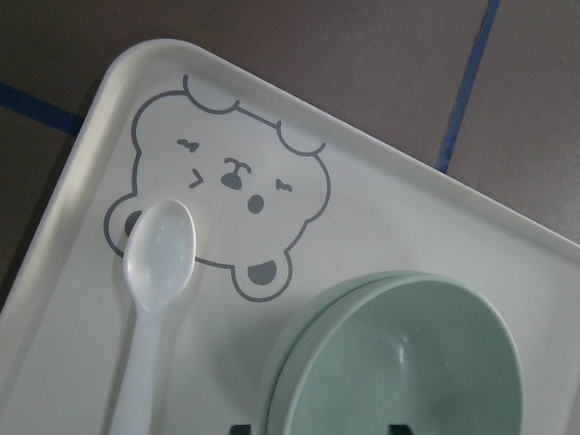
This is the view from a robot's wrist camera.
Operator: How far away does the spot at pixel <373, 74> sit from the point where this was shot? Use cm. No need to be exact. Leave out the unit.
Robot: 26
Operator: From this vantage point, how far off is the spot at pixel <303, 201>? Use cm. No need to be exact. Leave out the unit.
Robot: 24
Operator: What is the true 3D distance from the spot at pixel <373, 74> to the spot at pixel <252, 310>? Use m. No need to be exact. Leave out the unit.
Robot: 0.16
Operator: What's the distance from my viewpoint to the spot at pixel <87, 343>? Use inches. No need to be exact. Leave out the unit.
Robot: 8
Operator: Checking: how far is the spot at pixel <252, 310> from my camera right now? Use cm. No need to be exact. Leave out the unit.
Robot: 23
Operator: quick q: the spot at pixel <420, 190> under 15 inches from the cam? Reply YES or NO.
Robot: YES.
